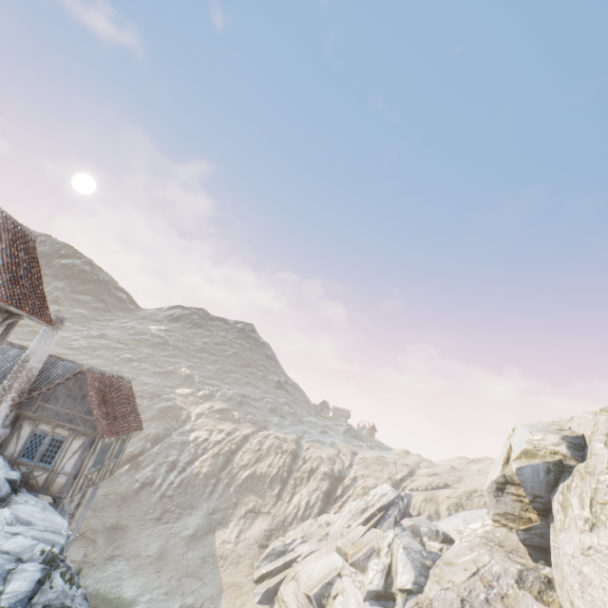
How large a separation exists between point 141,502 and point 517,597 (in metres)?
35.3

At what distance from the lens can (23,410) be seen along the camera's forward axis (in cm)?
1537

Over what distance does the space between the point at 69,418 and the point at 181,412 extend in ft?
144

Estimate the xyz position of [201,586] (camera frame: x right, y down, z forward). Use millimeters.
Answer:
(-8986, 24869, 26750)

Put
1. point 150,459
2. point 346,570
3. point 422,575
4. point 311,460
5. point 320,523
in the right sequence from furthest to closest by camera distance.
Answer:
point 311,460, point 150,459, point 320,523, point 346,570, point 422,575

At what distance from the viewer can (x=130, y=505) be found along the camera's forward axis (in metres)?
33.3

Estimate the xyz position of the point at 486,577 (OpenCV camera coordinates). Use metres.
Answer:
(12.24, 18.28, 20.34)

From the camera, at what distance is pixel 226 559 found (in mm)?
30469

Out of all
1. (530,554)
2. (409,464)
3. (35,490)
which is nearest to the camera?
(35,490)

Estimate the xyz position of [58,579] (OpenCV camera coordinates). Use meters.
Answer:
(-7.24, 8.11, 8.96)

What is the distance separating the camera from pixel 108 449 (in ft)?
59.1

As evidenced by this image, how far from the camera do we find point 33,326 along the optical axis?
66.8 m

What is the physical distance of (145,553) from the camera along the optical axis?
2873 centimetres

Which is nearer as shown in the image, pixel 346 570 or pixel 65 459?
pixel 65 459

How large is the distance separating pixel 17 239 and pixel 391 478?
55835mm

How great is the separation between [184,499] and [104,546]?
32.0 feet

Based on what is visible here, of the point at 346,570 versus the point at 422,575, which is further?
the point at 346,570

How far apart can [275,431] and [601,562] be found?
5024 cm

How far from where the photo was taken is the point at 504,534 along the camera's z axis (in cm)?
2339

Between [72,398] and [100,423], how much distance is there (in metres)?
2.06

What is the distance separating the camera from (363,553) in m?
27.1

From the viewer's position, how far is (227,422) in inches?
2340

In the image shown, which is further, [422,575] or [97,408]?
[422,575]
